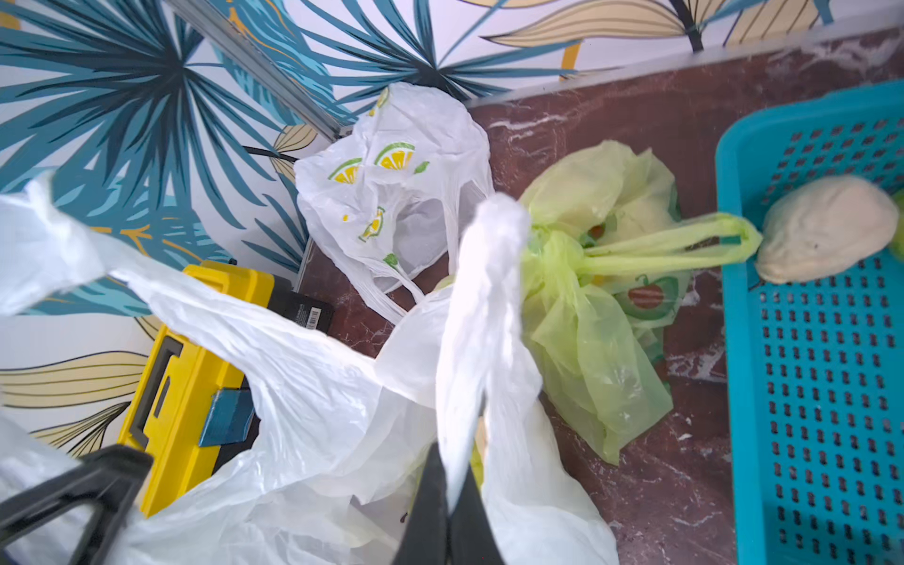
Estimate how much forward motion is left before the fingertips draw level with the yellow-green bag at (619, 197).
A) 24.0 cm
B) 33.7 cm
A

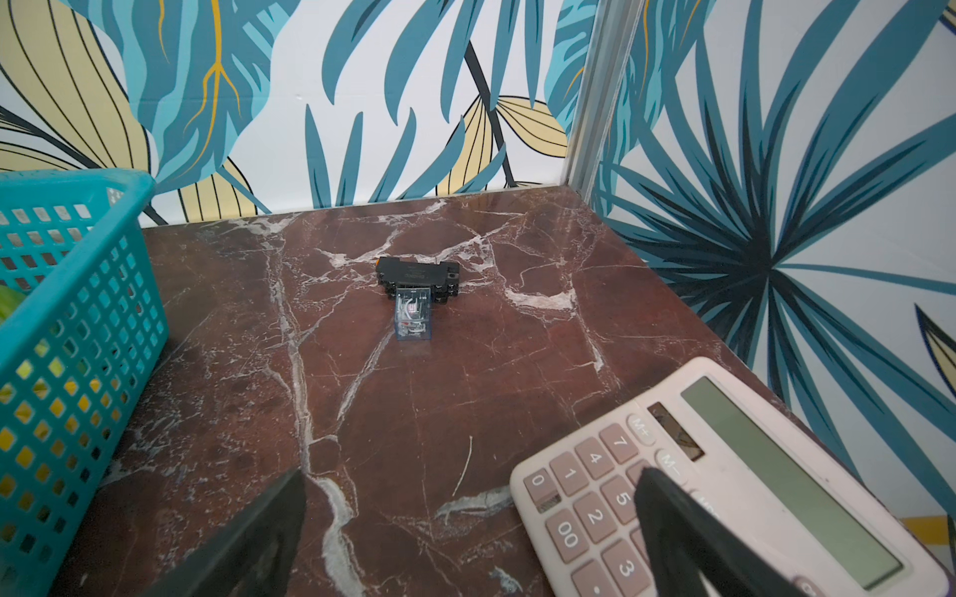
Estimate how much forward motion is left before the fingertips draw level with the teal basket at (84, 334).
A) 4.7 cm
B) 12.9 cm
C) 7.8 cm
C

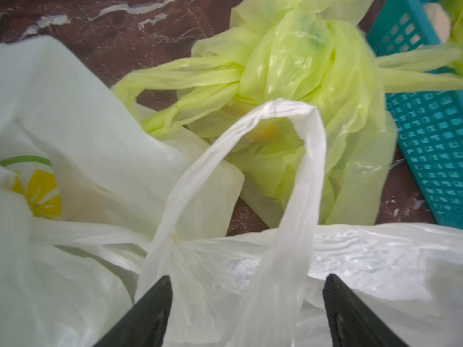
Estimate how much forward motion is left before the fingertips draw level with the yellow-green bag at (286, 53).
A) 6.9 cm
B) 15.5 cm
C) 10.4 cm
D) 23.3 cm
A

